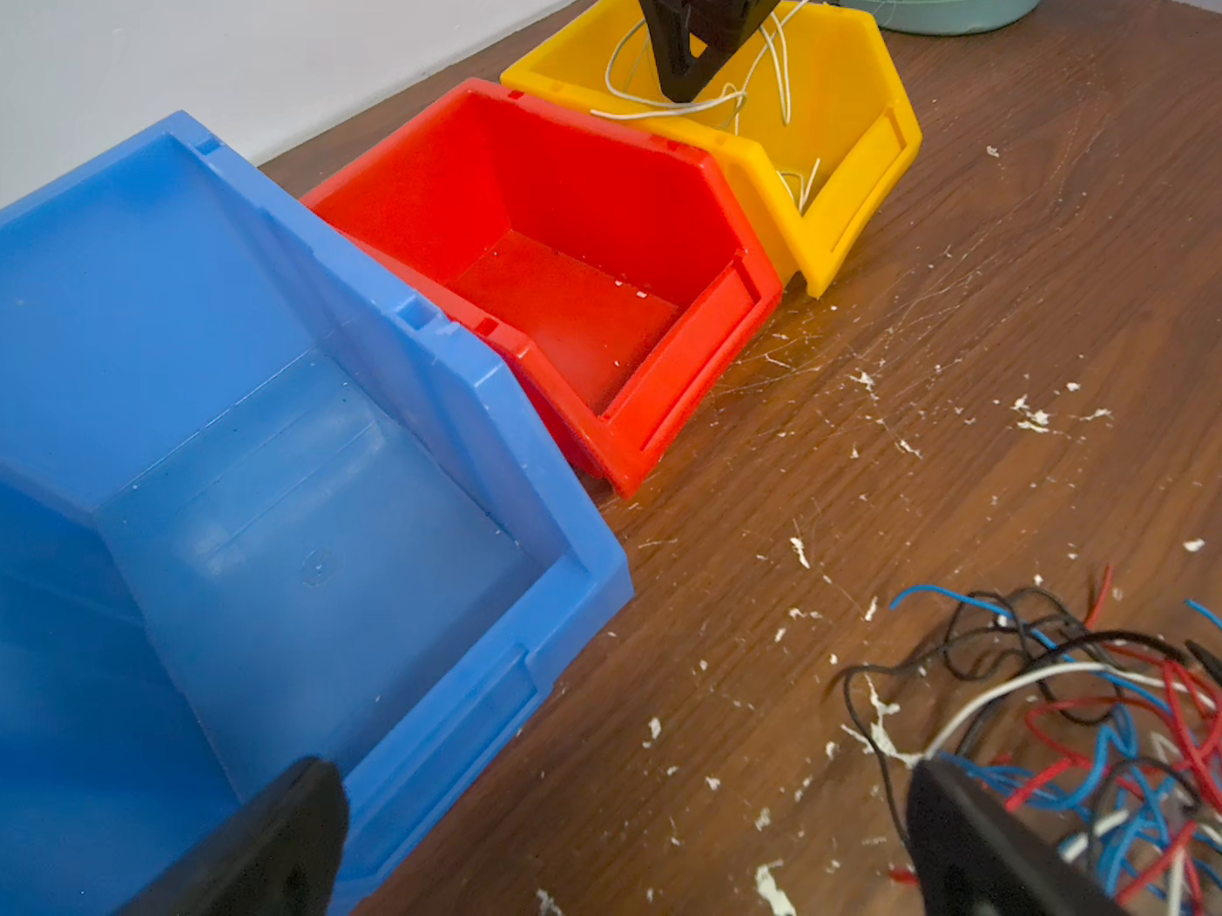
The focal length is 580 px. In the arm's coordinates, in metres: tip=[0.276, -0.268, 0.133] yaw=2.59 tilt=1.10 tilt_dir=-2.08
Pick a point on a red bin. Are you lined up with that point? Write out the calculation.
Red bin: at (676, 411)
Spot straight below the gripper: (649, 835)
Offset right in the picture ~ 0.018 m
Offset up in the picture ~ 0.130 m
Picture right, in the arm's axes = (cos(yaw), sin(yaw)) = (cos(2.59), sin(2.59)) = (-0.852, 0.524)
Picture up, in the arm's axes = (-sin(yaw), cos(yaw)) = (-0.524, -0.852)
Move = offset right * picture right + offset up * picture up = 0.018 * (-0.852, 0.524) + 0.130 * (-0.524, -0.852) = (-0.083, -0.101) m
New position = tip + move = (0.276, -0.268) + (-0.083, -0.101) = (0.193, -0.369) m
Length of the move = sqrt((-0.083)**2 + (-0.101)**2) = 0.131 m
Lined up (within 0.02 m)? 0.131 >= 0.02, so no
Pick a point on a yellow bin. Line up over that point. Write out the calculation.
Yellow bin: at (864, 170)
Spot straight below the gripper: (649, 835)
Offset right in the picture ~ 0.119 m
Offset up in the picture ~ 0.254 m
Picture right, in the arm's axes = (cos(yaw), sin(yaw)) = (cos(2.59), sin(2.59)) = (-0.852, 0.524)
Picture up, in the arm's axes = (-sin(yaw), cos(yaw)) = (-0.524, -0.852)
Move = offset right * picture right + offset up * picture up = 0.119 * (-0.852, 0.524) + 0.254 * (-0.524, -0.852) = (-0.234, -0.154) m
New position = tip + move = (0.276, -0.268) + (-0.234, -0.154) = (0.042, -0.422) m
Length of the move = sqrt((-0.234)**2 + (-0.154)**2) = 0.280 m
Lined up to begin with (within 0.02 m)? 0.280 >= 0.02, so no
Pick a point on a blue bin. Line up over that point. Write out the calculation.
Blue bin: at (411, 323)
Spot straight below the gripper: (649, 835)
Offset right in the picture ~ -0.057 m
Offset up in the picture ~ 0.106 m
Picture right, in the arm's axes = (cos(yaw), sin(yaw)) = (cos(2.59), sin(2.59)) = (-0.852, 0.524)
Picture up, in the arm's axes = (-sin(yaw), cos(yaw)) = (-0.524, -0.852)
Move = offset right * picture right + offset up * picture up = -0.057 * (-0.852, 0.524) + 0.106 * (-0.524, -0.852) = (-0.007, -0.120) m
New position = tip + move = (0.276, -0.268) + (-0.007, -0.120) = (0.269, -0.388) m
Length of the move = sqrt((-0.007)**2 + (-0.120)**2) = 0.120 m
Lined up to begin with (within 0.02 m)? 0.120 >= 0.02, so no
